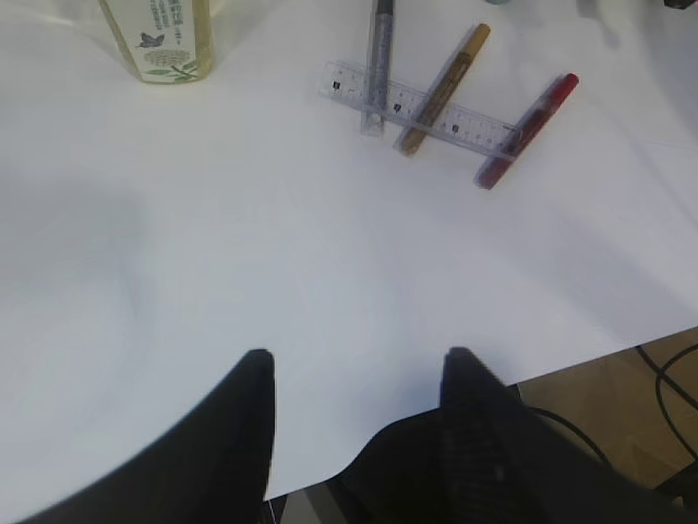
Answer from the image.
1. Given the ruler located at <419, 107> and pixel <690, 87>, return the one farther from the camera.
pixel <690, 87>
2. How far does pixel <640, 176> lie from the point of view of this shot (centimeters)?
roughly 47.4 cm
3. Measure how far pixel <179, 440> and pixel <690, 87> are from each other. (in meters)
roughly 0.560 m
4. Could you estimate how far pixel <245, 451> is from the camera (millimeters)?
roughly 93 mm
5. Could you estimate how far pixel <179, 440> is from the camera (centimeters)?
roughly 8.1 cm
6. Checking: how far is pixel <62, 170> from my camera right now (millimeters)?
roughly 374 mm
